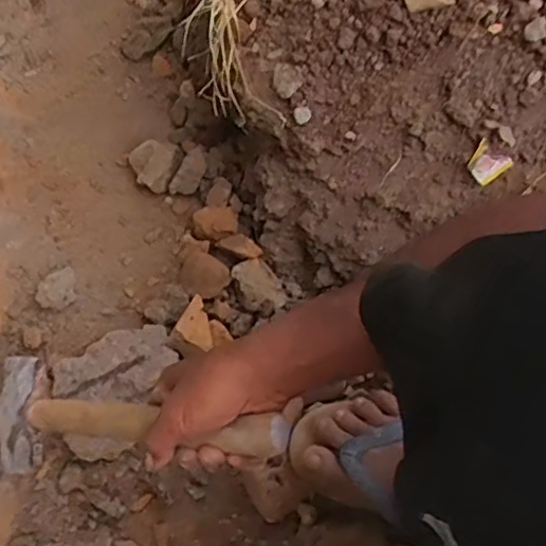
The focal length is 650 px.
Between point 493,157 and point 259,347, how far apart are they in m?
0.305

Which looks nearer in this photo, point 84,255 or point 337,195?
point 337,195

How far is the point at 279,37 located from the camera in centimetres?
67.7

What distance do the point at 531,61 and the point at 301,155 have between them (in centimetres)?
23.1

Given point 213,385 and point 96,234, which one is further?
point 96,234

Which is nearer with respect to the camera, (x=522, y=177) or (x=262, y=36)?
(x=522, y=177)

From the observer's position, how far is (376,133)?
0.660m

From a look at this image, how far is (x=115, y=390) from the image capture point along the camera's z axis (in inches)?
27.77

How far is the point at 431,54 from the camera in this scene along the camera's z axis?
61.7cm

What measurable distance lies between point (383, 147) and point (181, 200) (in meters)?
0.276

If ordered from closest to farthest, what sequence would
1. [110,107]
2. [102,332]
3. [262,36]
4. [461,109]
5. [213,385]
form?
[213,385] → [461,109] → [262,36] → [102,332] → [110,107]

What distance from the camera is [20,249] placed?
0.779 meters

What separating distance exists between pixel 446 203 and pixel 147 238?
0.366 metres

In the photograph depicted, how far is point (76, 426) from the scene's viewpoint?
1.832 ft

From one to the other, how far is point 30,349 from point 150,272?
0.546 ft

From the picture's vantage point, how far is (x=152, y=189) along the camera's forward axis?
2.638ft

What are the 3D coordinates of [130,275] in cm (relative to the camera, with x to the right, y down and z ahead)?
(-17.5, 0.3, 79.4)

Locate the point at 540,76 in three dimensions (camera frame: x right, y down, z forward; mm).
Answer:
(234, -173, 580)

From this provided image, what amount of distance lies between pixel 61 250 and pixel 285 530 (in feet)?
1.359

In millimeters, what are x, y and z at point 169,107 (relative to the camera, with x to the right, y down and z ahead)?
(-143, -229, 886)

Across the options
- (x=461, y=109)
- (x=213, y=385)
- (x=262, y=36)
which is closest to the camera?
(x=213, y=385)

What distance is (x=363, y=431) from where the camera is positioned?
25.84 inches

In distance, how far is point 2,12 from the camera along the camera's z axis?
895 mm
